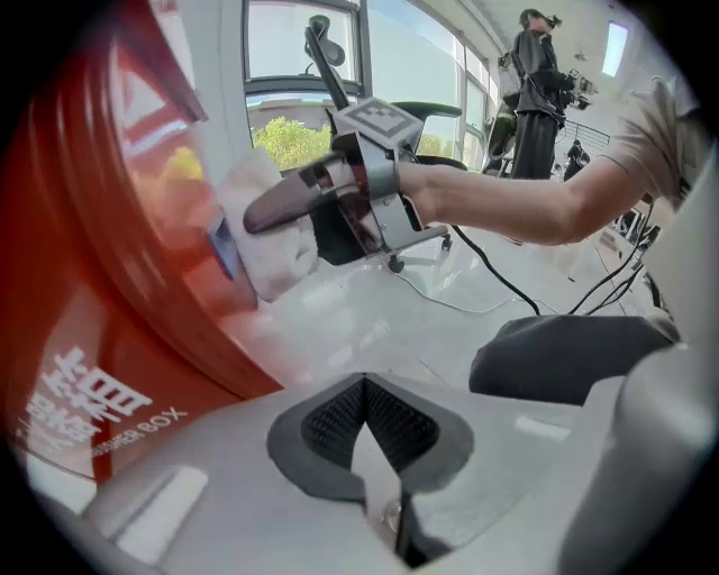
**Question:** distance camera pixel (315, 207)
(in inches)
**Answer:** Roughly 5.3 in from the viewpoint.

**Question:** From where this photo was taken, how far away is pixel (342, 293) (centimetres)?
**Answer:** 65.7 cm.

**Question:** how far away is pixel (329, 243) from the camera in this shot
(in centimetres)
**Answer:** 16.8 cm from the camera.

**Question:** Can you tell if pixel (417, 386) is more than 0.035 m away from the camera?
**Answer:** Yep

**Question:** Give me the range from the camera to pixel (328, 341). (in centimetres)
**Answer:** Close to 49.6 cm.

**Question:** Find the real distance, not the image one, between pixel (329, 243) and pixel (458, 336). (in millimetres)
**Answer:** Estimated: 491 mm.

